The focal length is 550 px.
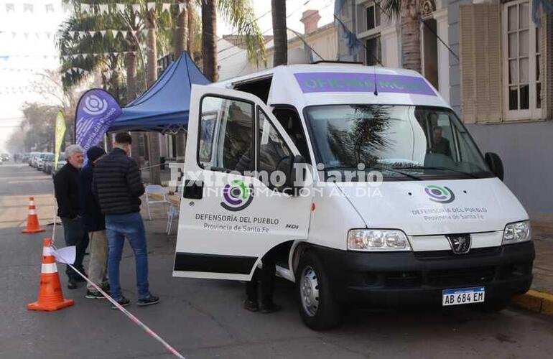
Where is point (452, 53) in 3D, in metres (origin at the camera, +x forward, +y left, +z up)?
(11.72, -3.76, 2.69)

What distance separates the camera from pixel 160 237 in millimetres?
10914

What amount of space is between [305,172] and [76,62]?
28.8m

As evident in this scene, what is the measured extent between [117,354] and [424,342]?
8.84 feet

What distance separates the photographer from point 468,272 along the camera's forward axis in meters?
4.72

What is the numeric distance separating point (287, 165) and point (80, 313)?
9.60 ft

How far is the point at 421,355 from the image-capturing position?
15.0 feet

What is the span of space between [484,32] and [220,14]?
7535mm

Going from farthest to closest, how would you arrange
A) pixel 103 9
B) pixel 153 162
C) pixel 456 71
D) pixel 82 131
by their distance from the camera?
pixel 153 162, pixel 103 9, pixel 456 71, pixel 82 131

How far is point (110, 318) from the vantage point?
19.0 feet

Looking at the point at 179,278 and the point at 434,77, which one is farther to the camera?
the point at 434,77

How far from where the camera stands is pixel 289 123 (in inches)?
221

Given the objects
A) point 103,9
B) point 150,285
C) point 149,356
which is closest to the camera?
point 149,356

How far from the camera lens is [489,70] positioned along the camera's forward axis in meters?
10.8

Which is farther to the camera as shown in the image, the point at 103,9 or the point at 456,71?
the point at 103,9

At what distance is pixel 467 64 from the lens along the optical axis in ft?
35.7

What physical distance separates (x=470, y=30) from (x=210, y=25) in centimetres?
644

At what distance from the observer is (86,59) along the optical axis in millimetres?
28844

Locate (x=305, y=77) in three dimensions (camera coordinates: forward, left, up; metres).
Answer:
(5.61, -0.30, 1.05)

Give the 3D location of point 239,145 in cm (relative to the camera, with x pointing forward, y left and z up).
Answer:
(584, 39, 36)

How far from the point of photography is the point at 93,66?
29531 mm

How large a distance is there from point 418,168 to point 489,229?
35.1 inches

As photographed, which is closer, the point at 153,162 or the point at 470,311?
the point at 470,311
